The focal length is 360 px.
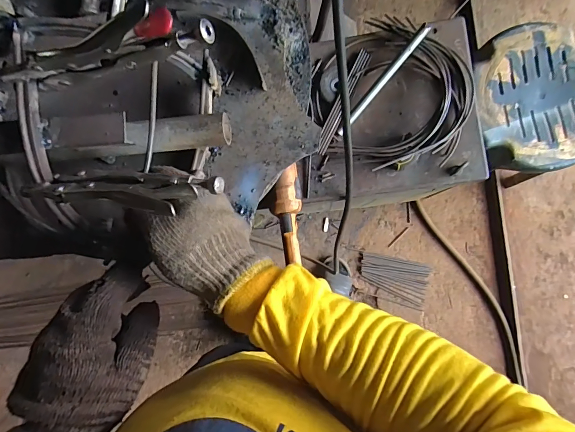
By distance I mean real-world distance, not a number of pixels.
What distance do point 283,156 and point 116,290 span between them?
206 mm

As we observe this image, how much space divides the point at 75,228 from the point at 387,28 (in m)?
0.653

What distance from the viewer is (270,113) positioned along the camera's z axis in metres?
0.394

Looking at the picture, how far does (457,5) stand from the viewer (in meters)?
1.187

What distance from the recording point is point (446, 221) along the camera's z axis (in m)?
1.183

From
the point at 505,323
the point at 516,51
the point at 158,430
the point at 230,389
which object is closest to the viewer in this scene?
the point at 158,430

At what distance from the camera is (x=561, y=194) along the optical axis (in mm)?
1172

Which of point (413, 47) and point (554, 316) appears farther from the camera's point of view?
point (554, 316)

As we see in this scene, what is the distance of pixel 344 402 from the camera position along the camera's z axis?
0.880ft

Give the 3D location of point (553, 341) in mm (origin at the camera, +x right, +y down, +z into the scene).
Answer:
(845, 399, 1143)

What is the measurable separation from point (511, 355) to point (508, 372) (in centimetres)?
5.4

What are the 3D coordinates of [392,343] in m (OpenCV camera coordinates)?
(0.076, 0.092, 0.260)

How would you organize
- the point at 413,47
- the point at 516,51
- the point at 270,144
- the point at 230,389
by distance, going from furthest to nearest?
1. the point at 516,51
2. the point at 413,47
3. the point at 270,144
4. the point at 230,389

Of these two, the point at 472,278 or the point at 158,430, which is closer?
the point at 158,430

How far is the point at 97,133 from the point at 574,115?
0.913m

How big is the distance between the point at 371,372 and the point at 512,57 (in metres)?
0.819

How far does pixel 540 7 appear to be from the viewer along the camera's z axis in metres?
1.218

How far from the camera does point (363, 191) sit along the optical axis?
70.3 cm

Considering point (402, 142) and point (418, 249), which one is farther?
point (418, 249)

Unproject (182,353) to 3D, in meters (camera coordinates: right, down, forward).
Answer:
(-0.352, 0.460, 1.204)

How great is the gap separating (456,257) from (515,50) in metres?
0.623

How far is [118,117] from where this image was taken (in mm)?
302

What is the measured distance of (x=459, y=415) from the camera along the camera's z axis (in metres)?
0.230
